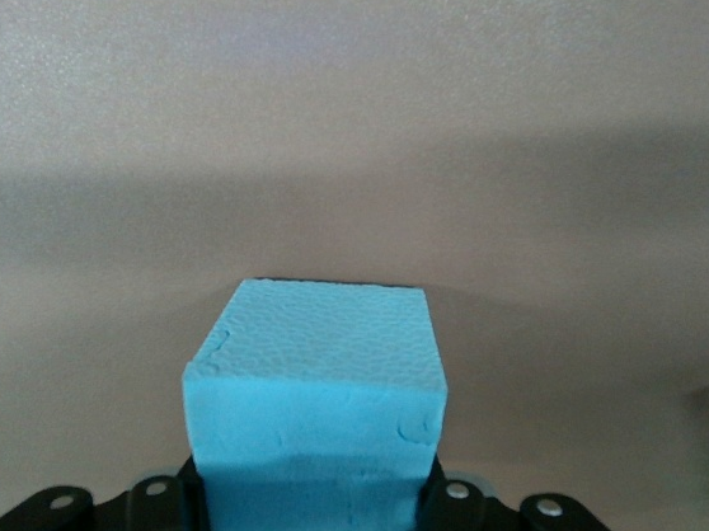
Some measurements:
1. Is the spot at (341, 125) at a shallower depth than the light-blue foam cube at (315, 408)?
nope
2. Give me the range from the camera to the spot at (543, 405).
approximately 0.181 m
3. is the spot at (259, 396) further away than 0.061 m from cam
yep
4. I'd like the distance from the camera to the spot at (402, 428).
approximately 0.108 m
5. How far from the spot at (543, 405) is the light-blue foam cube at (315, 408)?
approximately 0.110 m
